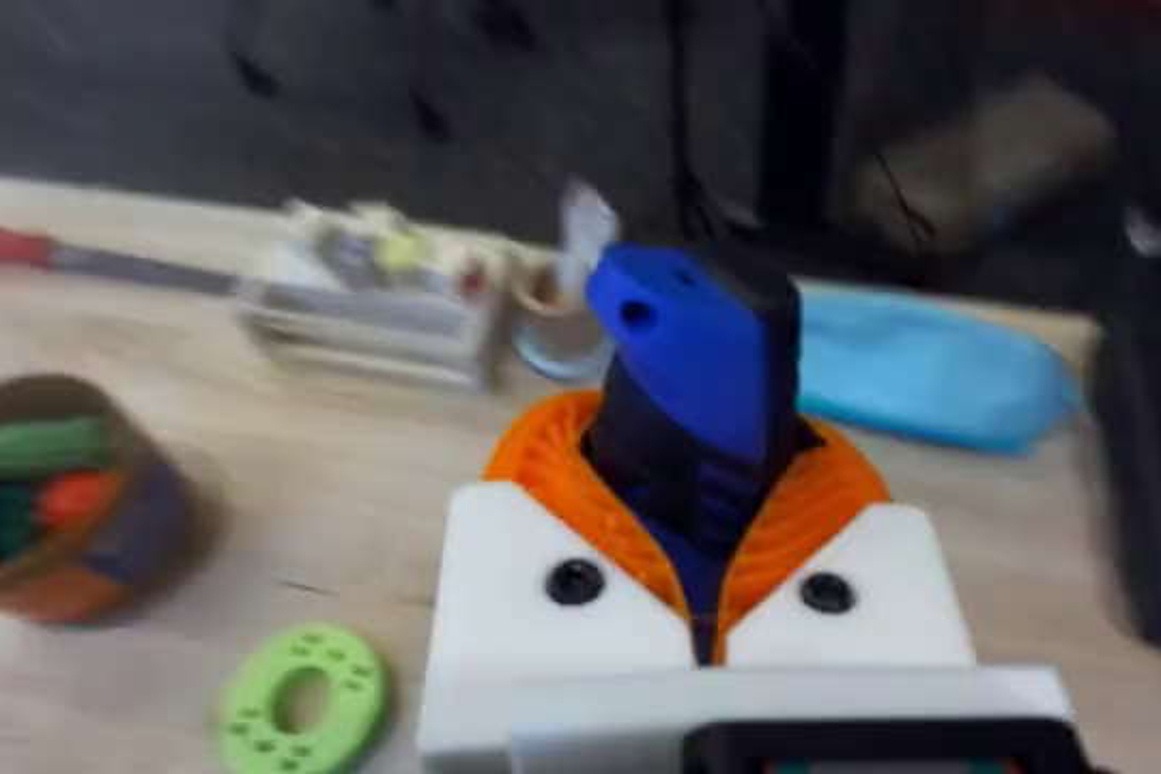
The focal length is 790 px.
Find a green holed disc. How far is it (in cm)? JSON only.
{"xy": [312, 652], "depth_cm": 46.5}
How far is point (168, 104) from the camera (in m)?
2.15
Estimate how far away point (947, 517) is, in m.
0.54
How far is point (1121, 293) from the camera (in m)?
1.82
